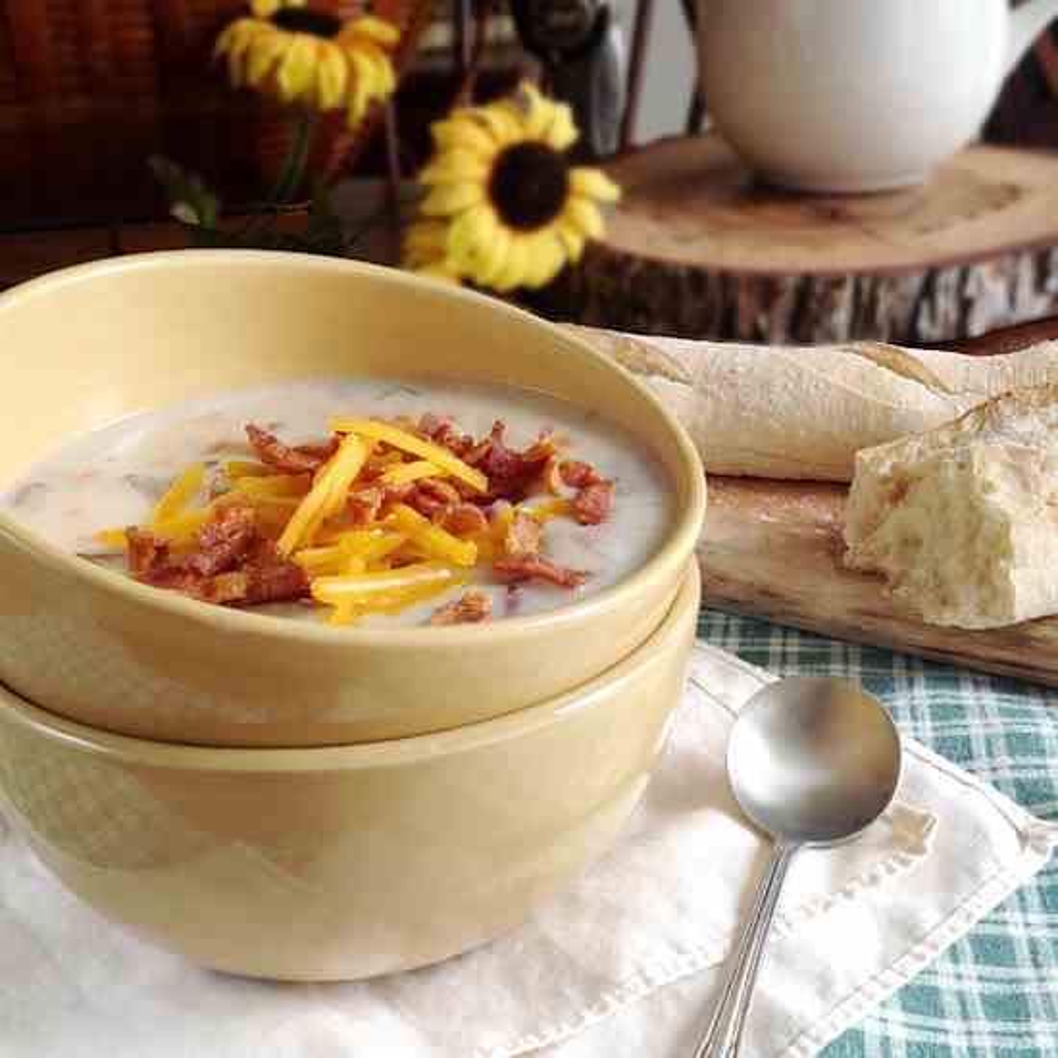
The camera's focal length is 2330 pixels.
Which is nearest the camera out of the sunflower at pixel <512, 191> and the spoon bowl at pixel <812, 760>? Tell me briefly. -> The spoon bowl is nearer.
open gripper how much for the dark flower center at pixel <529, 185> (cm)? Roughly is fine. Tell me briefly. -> About 3 centimeters across.
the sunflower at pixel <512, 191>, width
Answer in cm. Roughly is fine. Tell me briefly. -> 7 centimeters, roughly.
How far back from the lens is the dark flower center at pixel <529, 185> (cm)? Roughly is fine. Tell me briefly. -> I'd say 92 centimeters.
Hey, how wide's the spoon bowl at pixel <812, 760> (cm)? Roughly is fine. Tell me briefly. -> 4 centimeters or so.
